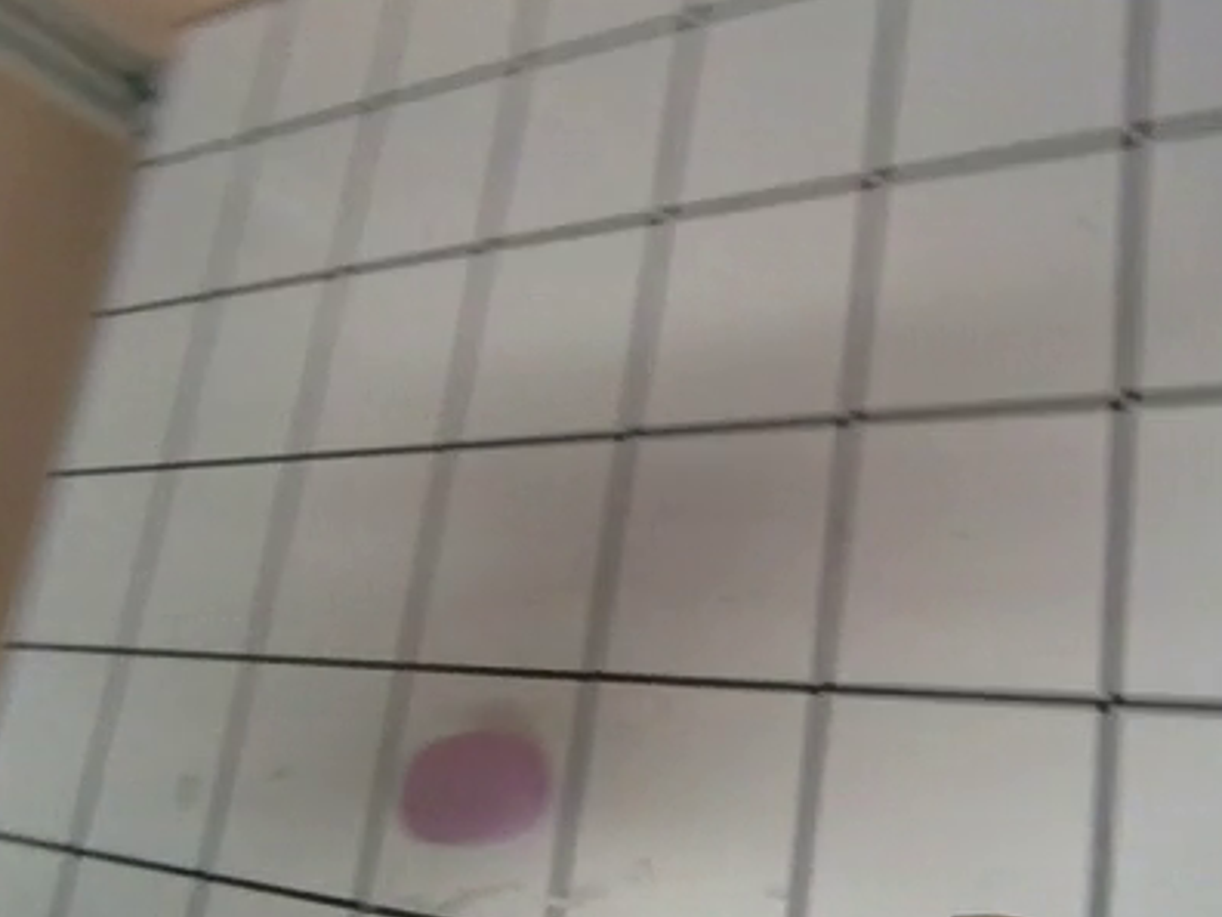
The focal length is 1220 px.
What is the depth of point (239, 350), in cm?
64.6
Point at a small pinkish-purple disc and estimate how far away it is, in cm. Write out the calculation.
Pixel: (479, 785)
Edges: (402, 788), (550, 788)
Size in pixels = 550 − 402 = 148 px
Physical size ≈ 5.8 cm
Depth = focal length × physical size ÷ size in pixels = 1220 × 5.8 ÷ 148 = 47.8 cm
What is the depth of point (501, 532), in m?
0.519
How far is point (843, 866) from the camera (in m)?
0.404
